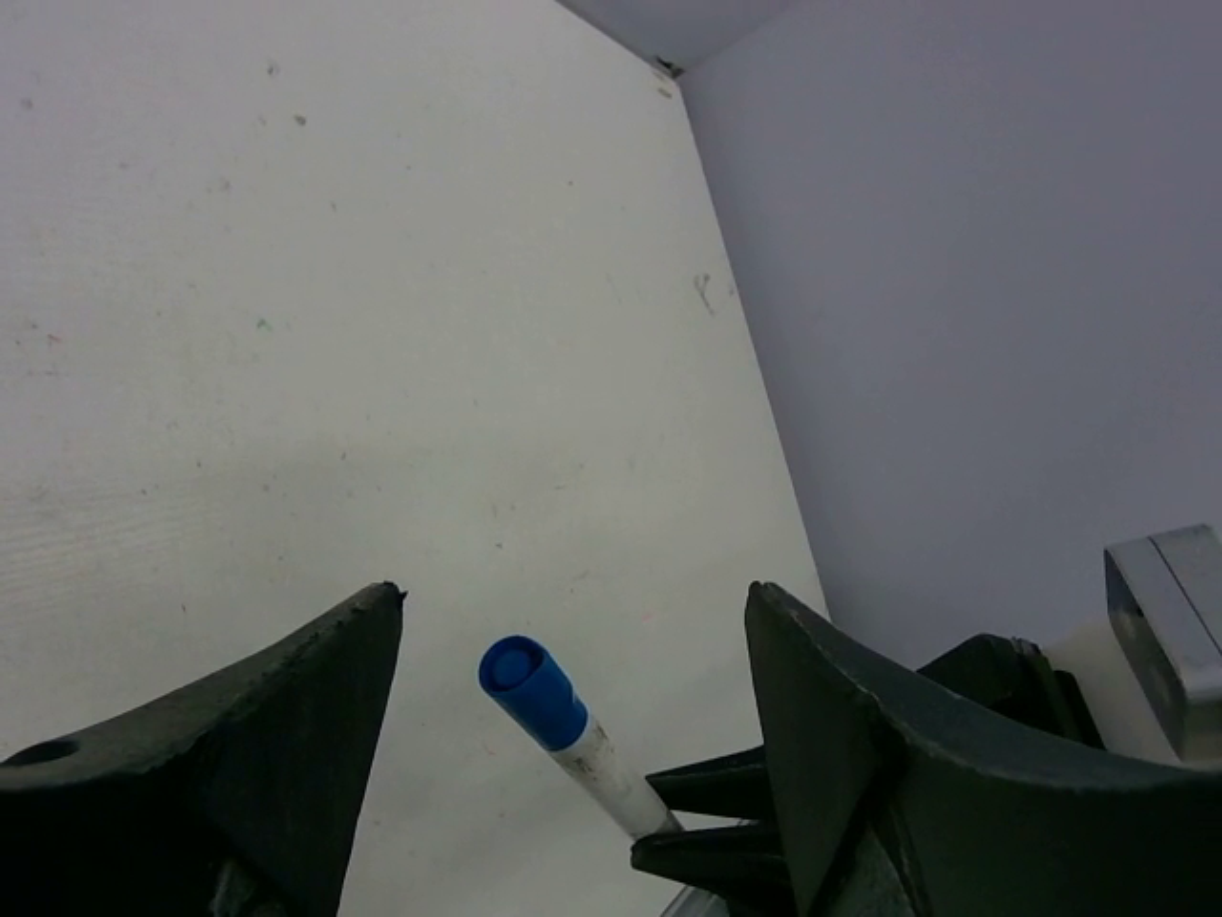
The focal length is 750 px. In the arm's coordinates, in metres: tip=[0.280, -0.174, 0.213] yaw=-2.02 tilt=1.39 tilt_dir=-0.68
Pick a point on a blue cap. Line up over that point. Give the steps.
Blue cap: at (524, 679)
Going straight down, the gripper lands at: (144, 684)
Offset right in the image ~ 0.008 m
Offset up in the image ~ -0.014 m
Image right, in the arm's axes = (cos(yaw), sin(yaw)) = (cos(-2.02), sin(-2.02)) = (-0.434, -0.901)
Image up, in the arm's axes = (-sin(yaw), cos(yaw)) = (0.901, -0.434)
Move = offset right * image right + offset up * image up = 0.008 * (-0.434, -0.901) + (-0.014) * (0.901, -0.434) = (-0.016, -0.001) m
New position = tip + move = (0.280, -0.174) + (-0.016, -0.001) = (0.264, -0.175) m
Length of the move = sqrt((-0.016)**2 + (-0.001)**2) = 0.016 m
Lined up already (within 0.02 m)? 0.016 < 0.02, so yes
